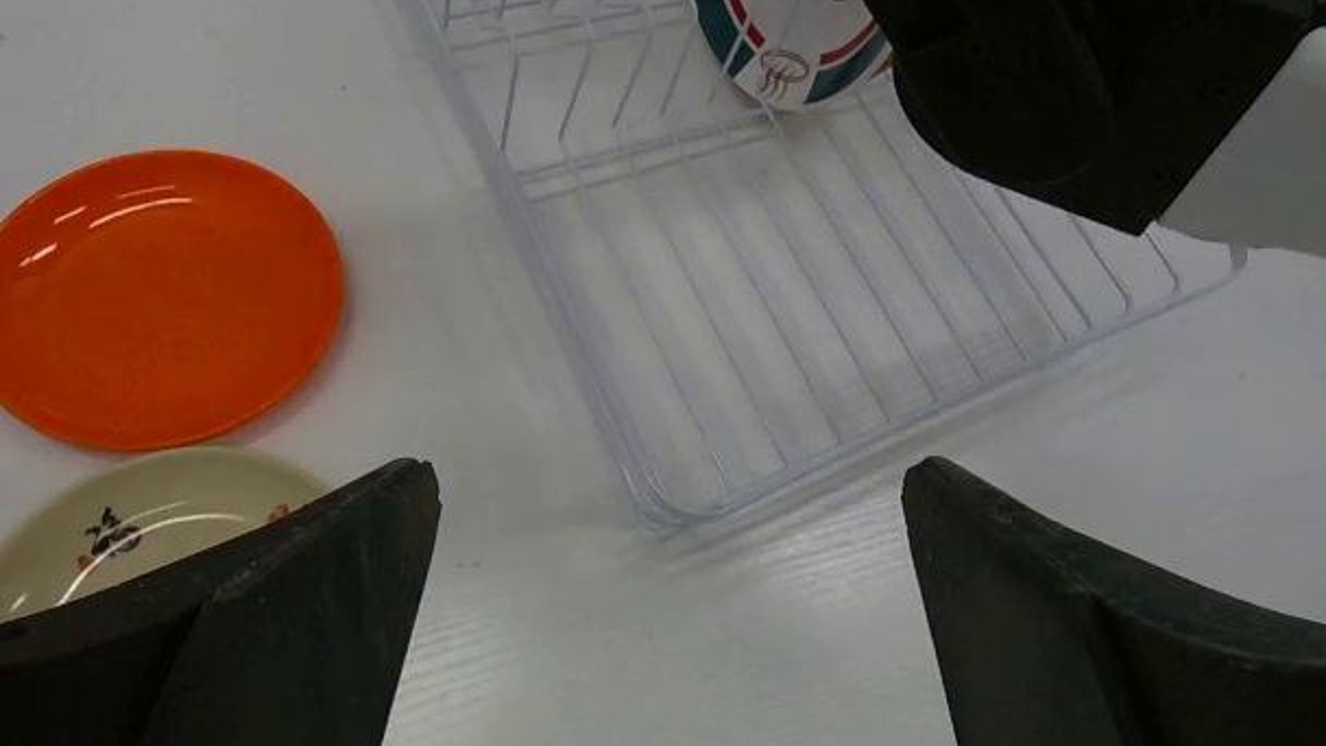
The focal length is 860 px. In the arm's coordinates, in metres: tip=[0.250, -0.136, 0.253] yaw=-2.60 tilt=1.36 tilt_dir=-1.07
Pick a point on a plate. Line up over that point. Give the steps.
Plate: pixel (171, 278)
Where the gripper would land: (581, 667)
Offset right in the image ≈ -0.200 m
Offset up in the image ≈ 0.164 m
Image right, in the arm's axes = (cos(yaw), sin(yaw)) = (cos(-2.60), sin(-2.60)) = (-0.857, -0.516)
Image up, in the arm's axes = (-sin(yaw), cos(yaw)) = (0.516, -0.857)
Move = offset right * image right + offset up * image up = -0.200 * (-0.857, -0.516) + 0.164 * (0.516, -0.857) = (0.256, -0.037) m
New position = tip + move = (0.250, -0.136) + (0.256, -0.037) = (0.506, -0.173) m
Distance to move = sqrt(0.256^2 + (-0.037)^2) = 0.259 m
Lined up to begin with (within 0.02 m)? 0.259 >= 0.02, so no
